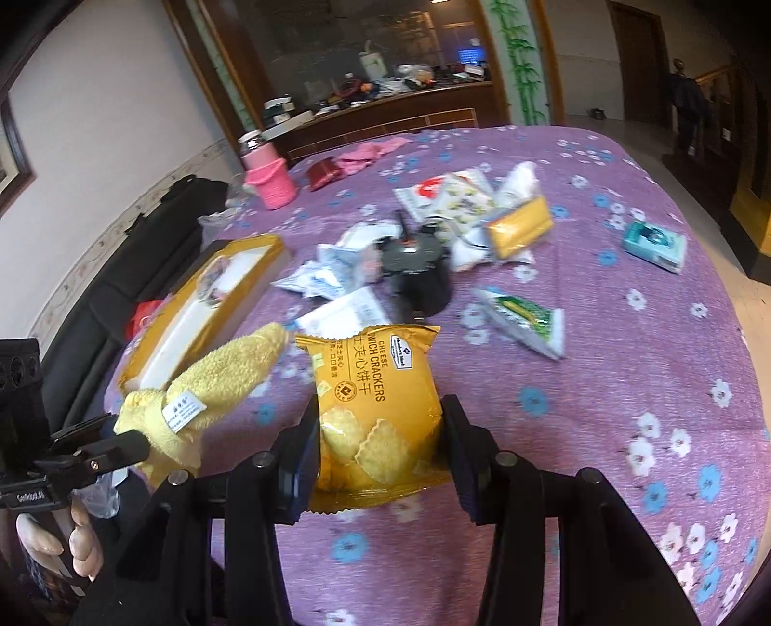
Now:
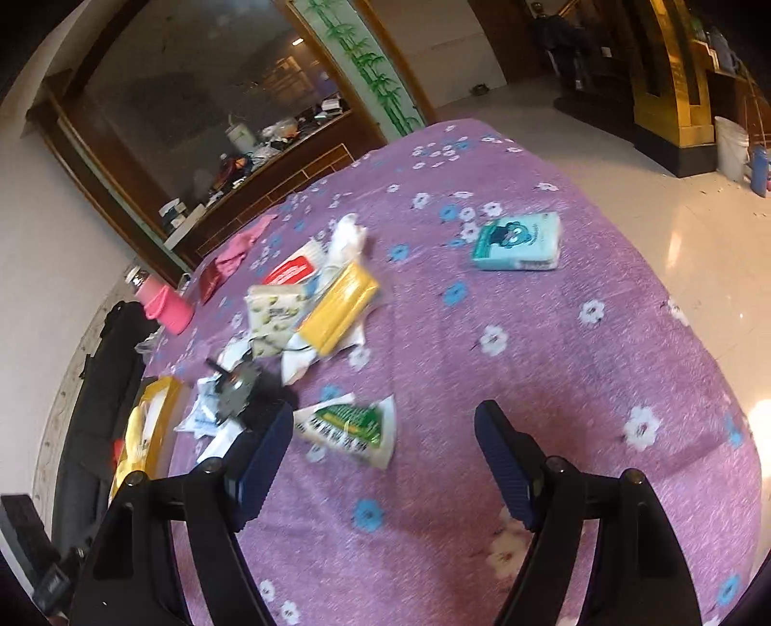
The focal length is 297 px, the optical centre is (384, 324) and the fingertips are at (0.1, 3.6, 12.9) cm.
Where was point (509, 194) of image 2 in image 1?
[649, 210]
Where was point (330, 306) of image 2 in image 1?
[518, 220]
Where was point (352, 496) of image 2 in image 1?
[517, 382]
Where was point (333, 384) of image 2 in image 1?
[496, 286]
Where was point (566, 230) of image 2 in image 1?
[688, 253]
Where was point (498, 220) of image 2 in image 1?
[644, 223]
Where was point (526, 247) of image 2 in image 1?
[665, 249]
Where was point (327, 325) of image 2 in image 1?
[513, 234]
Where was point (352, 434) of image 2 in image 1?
[532, 324]
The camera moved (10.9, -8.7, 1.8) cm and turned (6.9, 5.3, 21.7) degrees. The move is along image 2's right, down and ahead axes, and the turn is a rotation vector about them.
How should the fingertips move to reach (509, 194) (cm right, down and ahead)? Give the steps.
Same point in image 1: (649, 210)
Lens distortion: too large to triangulate
Depth by eye ≈ 27.5 cm
Right of the camera ≈ 13.4 cm
Down from the camera ≈ -13.8 cm
From the fingertips = (right, down, depth) - fingertips = (13.4, -13.8, 27.5) - (0.1, 3.6, 12.9) = (13.3, -17.4, 14.6) cm
Between the fingers? no
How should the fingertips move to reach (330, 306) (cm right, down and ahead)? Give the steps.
Same point in image 1: (518, 220)
Lens distortion: too large to triangulate
Depth by eye ≈ 24.8 cm
Right of the camera = (x - centre x) * depth / focal length = (330 - 384) * 24.8 / 297 = -4.5 cm
Down from the camera = (y - centre y) * depth / focal length = (306 - 324) * 24.8 / 297 = -1.5 cm
From the fingertips = (right, down, depth) - fingertips = (-4.5, -1.5, 24.8) - (0.1, 3.6, 12.9) = (-4.6, -5.1, 11.9) cm
Between the fingers? no
